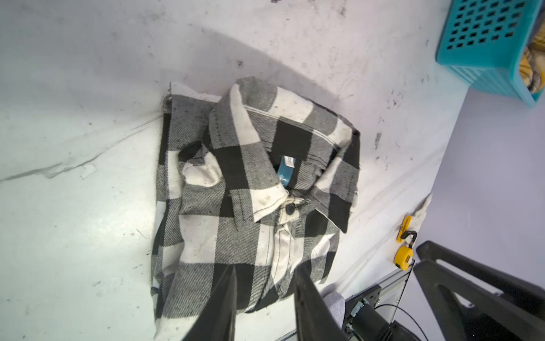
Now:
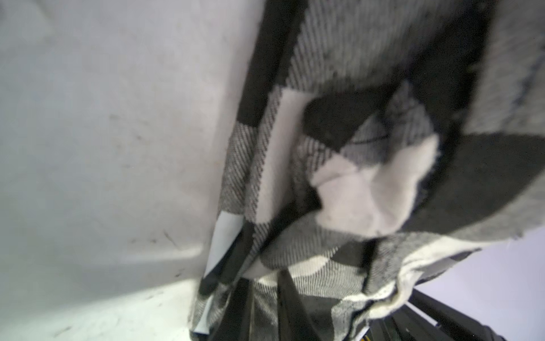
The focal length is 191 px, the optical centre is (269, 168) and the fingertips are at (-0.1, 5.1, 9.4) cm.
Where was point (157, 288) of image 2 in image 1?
[138, 262]
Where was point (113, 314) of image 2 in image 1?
[118, 277]
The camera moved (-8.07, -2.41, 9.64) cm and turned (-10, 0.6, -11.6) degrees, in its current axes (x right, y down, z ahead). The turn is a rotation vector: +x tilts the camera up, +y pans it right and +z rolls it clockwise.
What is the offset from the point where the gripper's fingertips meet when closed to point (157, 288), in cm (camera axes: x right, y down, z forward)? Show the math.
Same point in image 1: (138, 262)
Lens distortion: small
Without the rotation = (138, 262) rotated by (10, -0.6, 11.6) degrees = (130, 198)
Disparity in y = 198 - 288 = -90 px
Pixels from centre = 198 - 168 = 30 px
Depth = (focal length × move down - pixels from centre × move ahead) / disparity = (191 × (-2.41) - 30 × 9.64) / (-90) = (-460.31 - 289.2) / (-90) = -749.51 / (-90) = 8.3 cm
Right of the camera ≈ -4.9 cm
Down from the camera ≈ 4.9 cm
From the fingertips = (right, down, depth) - fingertips = (-4.9, 4.9, 8.3) - (-0.1, 5.1, 9.4) = (-4.8, -0.2, -1.1) cm
Would the fingertips close on that exact spot? maybe
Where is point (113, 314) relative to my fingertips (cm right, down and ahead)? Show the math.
Same point in image 1: (118, 277)
Lens distortion: small
Without the rotation = (118, 277) rotated by (10, -0.6, 11.6) degrees = (110, 208)
Disparity in y = 208 - 314 = -106 px
Pixels from centre = 208 - 168 = 40 px
Depth = (focal length × move down - pixels from centre × move ahead) / disparity = (191 × (-2.41) - 40 × 9.64) / (-106) = (-460.31 - 385.6) / (-106) = -845.91 / (-106) = 8.0 cm
Right of the camera ≈ -6.5 cm
Down from the camera ≈ 5.7 cm
From the fingertips = (right, down, depth) - fingertips = (-6.5, 5.7, 8.0) - (-0.1, 5.1, 9.4) = (-6.4, 0.6, -1.4) cm
Would the fingertips close on that exact spot? no
